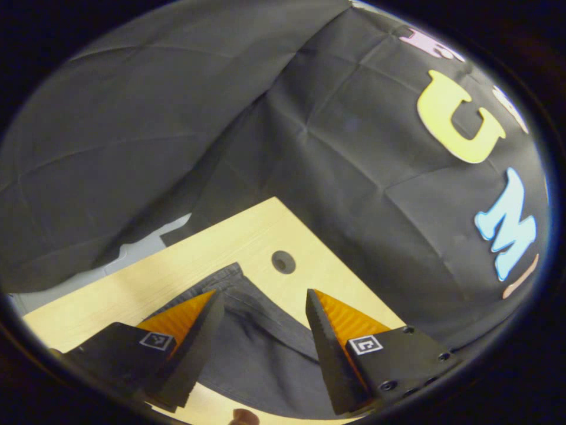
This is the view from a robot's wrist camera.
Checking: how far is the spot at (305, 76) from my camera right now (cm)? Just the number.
59.6
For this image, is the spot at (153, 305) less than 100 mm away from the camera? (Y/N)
N
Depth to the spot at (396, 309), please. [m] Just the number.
0.622
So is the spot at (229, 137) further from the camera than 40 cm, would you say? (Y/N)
Y
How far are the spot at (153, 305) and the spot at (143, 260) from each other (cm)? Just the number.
9.1
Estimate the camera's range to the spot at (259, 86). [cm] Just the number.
68.7
